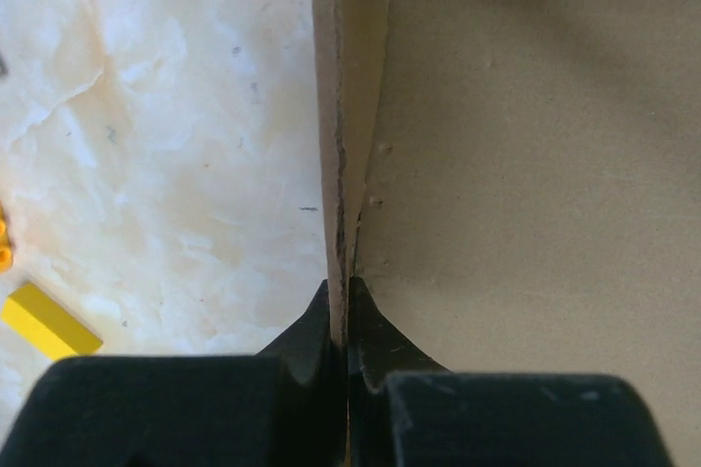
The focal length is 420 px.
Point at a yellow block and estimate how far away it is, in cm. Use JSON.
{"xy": [34, 315], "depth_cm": 21.4}
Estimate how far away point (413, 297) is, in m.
0.153
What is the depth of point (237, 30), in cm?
12.9
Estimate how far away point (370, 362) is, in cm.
7.6
